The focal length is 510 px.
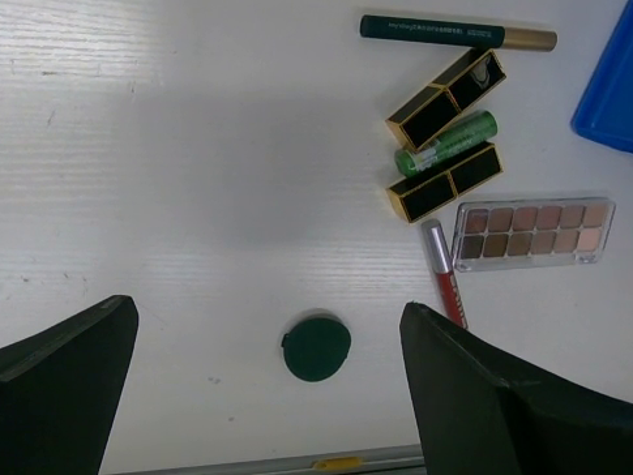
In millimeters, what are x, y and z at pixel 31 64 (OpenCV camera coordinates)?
(-158, -96, 276)

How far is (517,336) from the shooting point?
0.44m

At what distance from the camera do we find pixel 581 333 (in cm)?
45.9

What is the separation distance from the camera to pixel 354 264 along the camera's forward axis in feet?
1.23

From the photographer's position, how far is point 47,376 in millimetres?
88

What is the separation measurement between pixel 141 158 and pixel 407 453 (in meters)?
0.34

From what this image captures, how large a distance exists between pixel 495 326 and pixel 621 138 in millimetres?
177

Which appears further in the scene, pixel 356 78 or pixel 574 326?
pixel 574 326

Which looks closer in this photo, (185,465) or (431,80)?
(431,80)

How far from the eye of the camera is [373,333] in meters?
0.40

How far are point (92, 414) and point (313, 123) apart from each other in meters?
0.25

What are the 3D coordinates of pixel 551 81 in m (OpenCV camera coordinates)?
(0.161, -0.107, 0.364)

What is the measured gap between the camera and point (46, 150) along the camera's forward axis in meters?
0.29

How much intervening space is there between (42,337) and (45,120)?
23.0 cm

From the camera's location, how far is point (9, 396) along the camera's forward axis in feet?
0.25

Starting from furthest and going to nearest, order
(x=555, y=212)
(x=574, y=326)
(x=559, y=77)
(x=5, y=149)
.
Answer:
(x=574, y=326)
(x=555, y=212)
(x=559, y=77)
(x=5, y=149)

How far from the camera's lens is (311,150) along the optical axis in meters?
0.34

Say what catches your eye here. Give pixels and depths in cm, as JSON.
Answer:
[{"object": "green tube", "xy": [447, 144], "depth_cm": 34.2}, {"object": "pencil", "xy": [456, 31], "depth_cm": 32.2}, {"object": "palette strip", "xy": [534, 232], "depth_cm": 40.1}, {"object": "pink stick", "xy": [443, 277], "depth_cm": 39.1}]
